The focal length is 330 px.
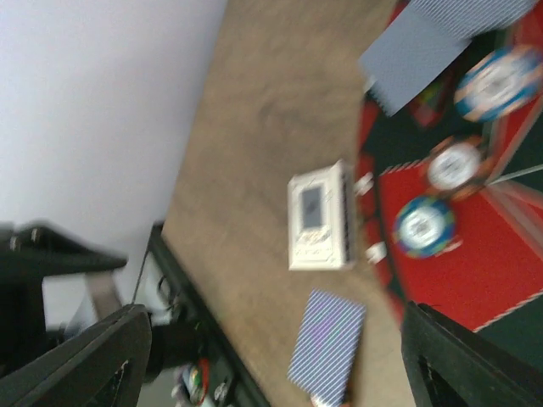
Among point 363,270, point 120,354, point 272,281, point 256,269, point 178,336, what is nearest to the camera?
point 120,354

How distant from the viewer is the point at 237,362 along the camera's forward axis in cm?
40.9

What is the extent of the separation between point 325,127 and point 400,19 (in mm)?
112

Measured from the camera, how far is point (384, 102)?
0.916 feet

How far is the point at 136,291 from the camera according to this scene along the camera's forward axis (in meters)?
0.740

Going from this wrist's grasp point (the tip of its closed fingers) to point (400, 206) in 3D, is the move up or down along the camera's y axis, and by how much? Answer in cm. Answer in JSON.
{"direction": "up", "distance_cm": 3.2}

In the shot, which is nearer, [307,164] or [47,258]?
[47,258]

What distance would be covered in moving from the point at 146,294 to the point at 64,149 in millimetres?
323

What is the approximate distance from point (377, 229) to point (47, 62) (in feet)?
1.764

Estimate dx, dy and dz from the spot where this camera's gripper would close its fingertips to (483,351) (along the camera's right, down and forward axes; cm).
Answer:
(4.0, -0.6, -3.2)

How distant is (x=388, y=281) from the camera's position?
259mm

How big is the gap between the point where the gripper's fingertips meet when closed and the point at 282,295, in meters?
0.270

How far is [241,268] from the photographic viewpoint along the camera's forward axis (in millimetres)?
425

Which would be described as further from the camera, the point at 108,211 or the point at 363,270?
the point at 108,211

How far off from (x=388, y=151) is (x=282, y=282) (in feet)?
0.584

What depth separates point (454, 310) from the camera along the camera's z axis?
218 millimetres

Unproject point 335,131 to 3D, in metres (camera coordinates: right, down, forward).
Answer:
(0.064, -0.071, 0.324)

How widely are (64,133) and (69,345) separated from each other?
0.584 meters

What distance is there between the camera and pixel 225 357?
0.416m

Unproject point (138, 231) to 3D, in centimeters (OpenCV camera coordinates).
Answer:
(-27.4, 6.0, 68.9)

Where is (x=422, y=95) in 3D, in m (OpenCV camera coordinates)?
(0.115, -0.081, 0.247)

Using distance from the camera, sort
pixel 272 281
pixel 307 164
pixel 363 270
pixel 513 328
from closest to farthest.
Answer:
pixel 513 328 < pixel 363 270 < pixel 307 164 < pixel 272 281

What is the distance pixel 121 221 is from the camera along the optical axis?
66.0cm

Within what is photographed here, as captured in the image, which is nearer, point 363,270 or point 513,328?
point 513,328

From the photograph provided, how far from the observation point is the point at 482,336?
20.4cm

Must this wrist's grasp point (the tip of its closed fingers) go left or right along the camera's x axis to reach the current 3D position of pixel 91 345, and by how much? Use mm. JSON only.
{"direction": "left", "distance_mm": 38}

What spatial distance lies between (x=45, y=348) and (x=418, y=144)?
0.997ft
